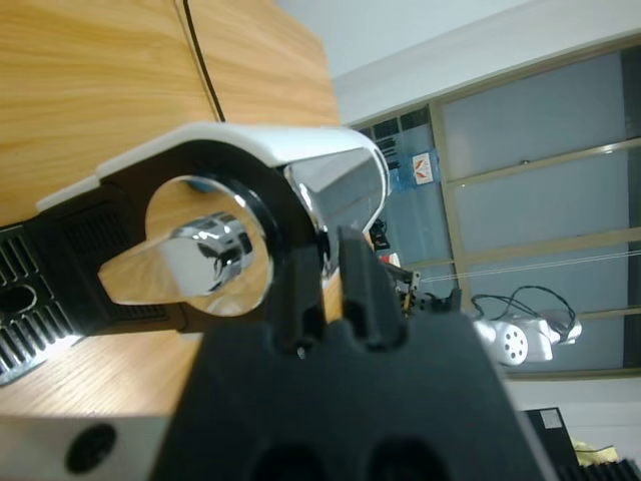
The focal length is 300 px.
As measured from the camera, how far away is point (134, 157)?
13.1 cm

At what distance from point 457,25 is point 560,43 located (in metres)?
0.551

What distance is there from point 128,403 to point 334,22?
7.509 feet

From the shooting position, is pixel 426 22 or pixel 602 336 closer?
pixel 426 22

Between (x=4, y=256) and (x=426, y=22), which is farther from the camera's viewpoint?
(x=426, y=22)

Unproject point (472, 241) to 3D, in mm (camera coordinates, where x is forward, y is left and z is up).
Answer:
(2112, -1029, 134)

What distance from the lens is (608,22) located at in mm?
1430

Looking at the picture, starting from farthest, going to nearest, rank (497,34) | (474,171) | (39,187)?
1. (474,171)
2. (497,34)
3. (39,187)

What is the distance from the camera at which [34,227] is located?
0.580 feet

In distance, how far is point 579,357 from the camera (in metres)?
2.173

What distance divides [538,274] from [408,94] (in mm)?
1494

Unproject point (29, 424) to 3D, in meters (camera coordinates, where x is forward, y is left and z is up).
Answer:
(0.185, 0.193, -0.107)

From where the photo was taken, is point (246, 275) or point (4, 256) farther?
point (4, 256)

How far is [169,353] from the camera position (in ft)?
0.940

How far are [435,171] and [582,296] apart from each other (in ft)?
4.326

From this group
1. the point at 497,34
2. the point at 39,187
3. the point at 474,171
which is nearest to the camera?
the point at 39,187

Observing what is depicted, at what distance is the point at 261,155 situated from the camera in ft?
0.368

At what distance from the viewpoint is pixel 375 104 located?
6.368 ft

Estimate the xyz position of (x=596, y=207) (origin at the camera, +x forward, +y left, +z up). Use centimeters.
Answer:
(181.3, -166.2, 32.1)

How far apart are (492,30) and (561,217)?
119.2cm

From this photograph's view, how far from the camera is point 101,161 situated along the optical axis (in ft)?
0.833

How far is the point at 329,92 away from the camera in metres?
0.863

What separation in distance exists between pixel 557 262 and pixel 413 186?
3.555 feet
